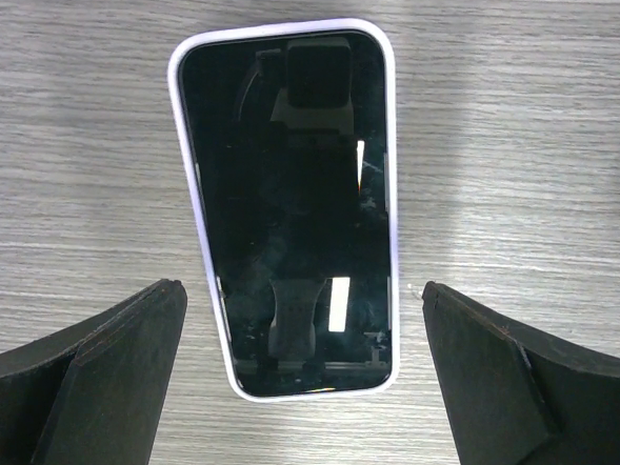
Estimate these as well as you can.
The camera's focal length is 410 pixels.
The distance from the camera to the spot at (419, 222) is 16.7cm.
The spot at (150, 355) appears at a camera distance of 11.5cm.
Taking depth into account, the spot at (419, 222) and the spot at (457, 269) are 2.8cm apart.
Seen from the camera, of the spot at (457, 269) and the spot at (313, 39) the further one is the spot at (457, 269).
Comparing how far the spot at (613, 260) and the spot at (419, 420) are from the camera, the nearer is the spot at (613, 260).
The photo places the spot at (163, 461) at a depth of 21.6cm.
